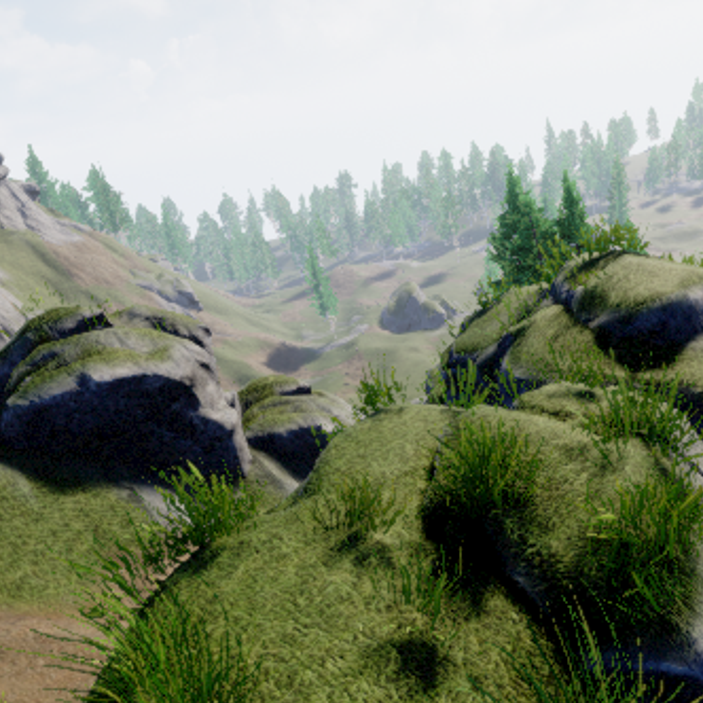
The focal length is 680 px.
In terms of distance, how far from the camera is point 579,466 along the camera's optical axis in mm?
5651

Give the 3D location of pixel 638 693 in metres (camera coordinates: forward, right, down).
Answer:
(3.57, 1.67, 1.99)

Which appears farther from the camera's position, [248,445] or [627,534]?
[248,445]

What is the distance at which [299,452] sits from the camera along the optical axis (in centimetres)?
2237

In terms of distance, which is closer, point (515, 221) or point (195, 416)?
point (195, 416)

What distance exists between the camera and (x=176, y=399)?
19163 millimetres

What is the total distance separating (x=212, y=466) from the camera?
64.6 ft

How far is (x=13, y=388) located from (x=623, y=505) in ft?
55.5

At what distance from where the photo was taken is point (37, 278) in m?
81.7

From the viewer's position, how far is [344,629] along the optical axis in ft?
14.0

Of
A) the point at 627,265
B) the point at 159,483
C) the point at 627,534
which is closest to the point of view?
the point at 627,534

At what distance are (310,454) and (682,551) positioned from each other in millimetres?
18457

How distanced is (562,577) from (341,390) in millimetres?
71732

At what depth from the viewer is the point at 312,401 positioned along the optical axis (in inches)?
945

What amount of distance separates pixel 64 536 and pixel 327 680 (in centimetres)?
1361

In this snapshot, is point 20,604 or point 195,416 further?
point 195,416

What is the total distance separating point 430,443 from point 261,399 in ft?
57.1

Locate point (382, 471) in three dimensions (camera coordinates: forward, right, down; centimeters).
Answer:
(660, 32, 121)

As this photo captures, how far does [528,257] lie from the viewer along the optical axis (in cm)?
3741

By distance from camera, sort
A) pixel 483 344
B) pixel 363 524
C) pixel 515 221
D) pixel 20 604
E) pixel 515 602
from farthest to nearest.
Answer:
pixel 515 221 → pixel 20 604 → pixel 483 344 → pixel 363 524 → pixel 515 602

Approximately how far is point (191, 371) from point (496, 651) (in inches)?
646

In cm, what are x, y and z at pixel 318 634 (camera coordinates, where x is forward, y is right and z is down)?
(420, -21, 185)

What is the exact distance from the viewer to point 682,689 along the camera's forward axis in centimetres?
389
